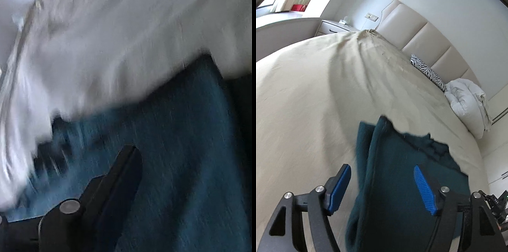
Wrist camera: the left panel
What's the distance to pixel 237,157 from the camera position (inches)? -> Roughly 6.4 in from the viewpoint.
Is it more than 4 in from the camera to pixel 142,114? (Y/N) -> Y
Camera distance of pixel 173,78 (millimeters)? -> Close to 233 mm.
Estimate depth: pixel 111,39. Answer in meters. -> Roughly 0.401 m.
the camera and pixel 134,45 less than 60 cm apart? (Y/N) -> Y
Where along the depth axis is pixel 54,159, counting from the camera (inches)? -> I'd estimate 14.8 in.
